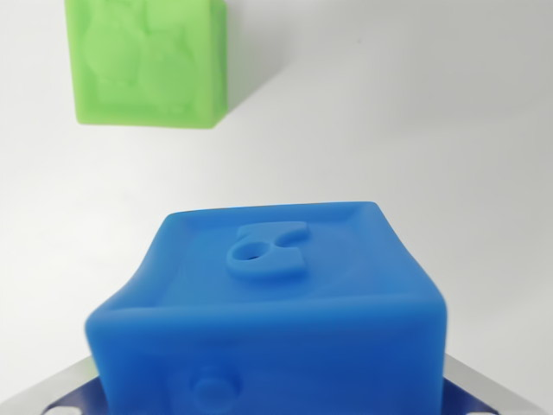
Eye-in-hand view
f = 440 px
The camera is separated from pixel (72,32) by 7 in.
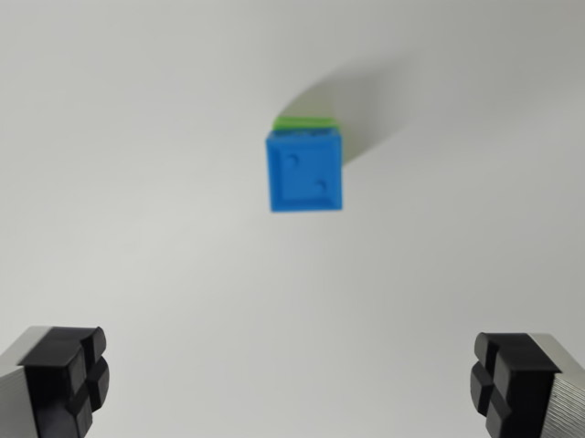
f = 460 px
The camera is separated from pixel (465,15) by 16 in.
